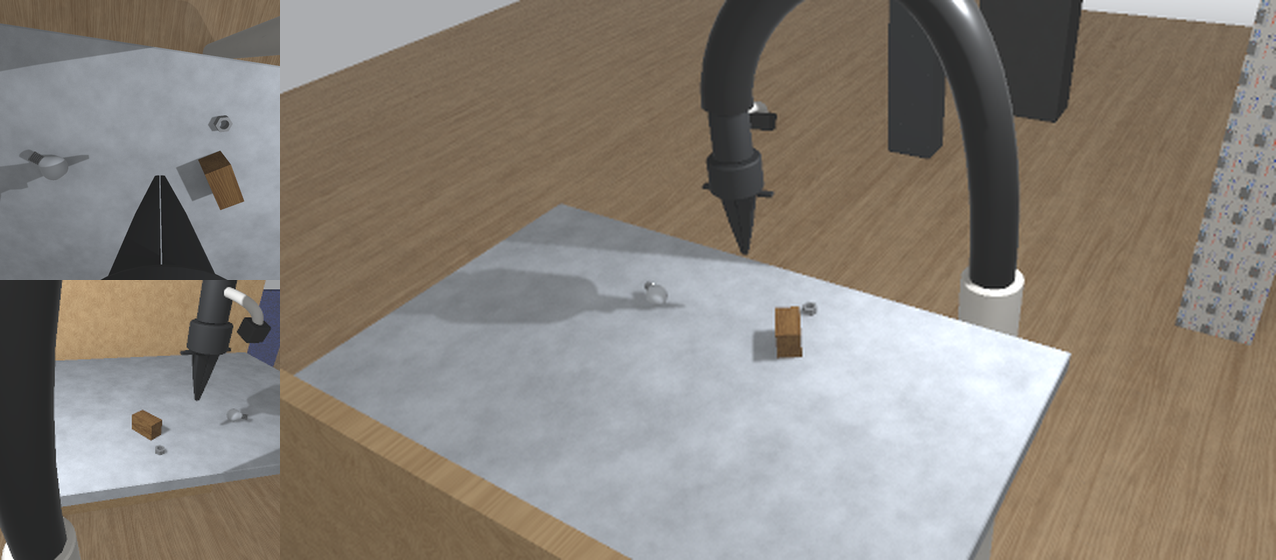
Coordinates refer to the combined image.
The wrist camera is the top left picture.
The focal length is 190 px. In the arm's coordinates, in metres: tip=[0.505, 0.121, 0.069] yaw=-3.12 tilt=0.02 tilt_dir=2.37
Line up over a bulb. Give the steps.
Bulb: pixel (50, 166)
Spot straight below the gripper: (158, 138)
Offset right in the picture ≈ -0.138 m
Offset up in the picture ≈ -0.024 m
Picture right, in the arm's axes = (cos(yaw), sin(yaw)) = (cos(-3.12), sin(-3.12)) = (-1.000, -0.022)
Picture up, in the arm's axes = (-sin(yaw), cos(yaw)) = (0.022, -1.000)
Move = offset right × picture right + offset up × picture up = -0.138 × (-1.000, -0.022) + (-0.024) × (0.022, -1.000) = (0.137, 0.027) m
Goal = tip + move = (0.505, 0.121) + (0.137, 0.027) = (0.642, 0.148) m
Length of the move = √(0.137² + 0.027²) = 0.140 m
Lined up to begin with (within 0.02 m)? 0.140 ≥ 0.02, so no
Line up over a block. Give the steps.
Block: pixel (221, 179)
Spot straight below the gripper: (158, 138)
Offset right in the picture ≈ 0.078 m
Offset up in the picture ≈ -0.043 m
Picture right, in the arm's axes = (cos(yaw), sin(yaw)) = (cos(-3.12), sin(-3.12)) = (-1.000, -0.022)
Picture up, in the arm's axes = (-sin(yaw), cos(yaw)) = (0.022, -1.000)
Move = offset right × picture right + offset up × picture up = 0.078 × (-1.000, -0.022) + (-0.043) × (0.022, -1.000) = (-0.079, 0.041) m
Goal = tip + move = (0.505, 0.121) + (-0.079, 0.041) = (0.426, 0.162) m
Length of the move = √((-0.079)² + 0.041²) = 0.089 m
Lined up to begin with (within 0.02 m)? 0.089 ≥ 0.02, so no
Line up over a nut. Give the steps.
Nut: pixel (226, 126)
Spot straight below the gripper: (158, 138)
Offset right in the picture ≈ 0.090 m
Offset up in the picture ≈ 0.016 m
Picture right, in the arm's axes = (cos(yaw), sin(yaw)) = (cos(-3.12), sin(-3.12)) = (-1.000, -0.022)
Picture up, in the arm's axes = (-sin(yaw), cos(yaw)) = (0.022, -1.000)
Move = offset right × picture right + offset up × picture up = 0.090 × (-1.000, -0.022) + 0.016 × (0.022, -1.000) = (-0.090, -0.018) m
Goal = tip + move = (0.505, 0.121) + (-0.090, -0.018) = (0.415, 0.103) m
Length of the move = √((-0.090)² + (-0.018)²) = 0.092 m
Lined up to begin with (within 0.02 m)? 0.092 ≥ 0.02, so no
